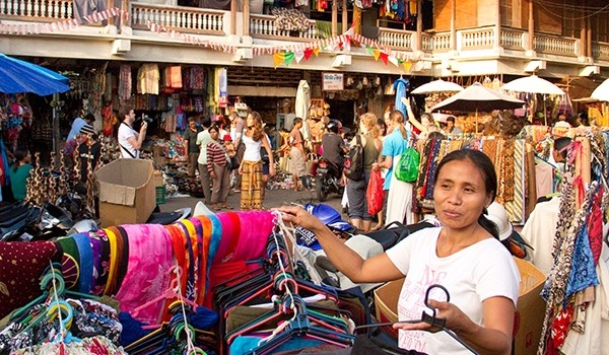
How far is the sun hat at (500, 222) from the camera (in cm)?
471.1
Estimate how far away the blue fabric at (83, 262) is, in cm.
233.6
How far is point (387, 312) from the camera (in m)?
3.174
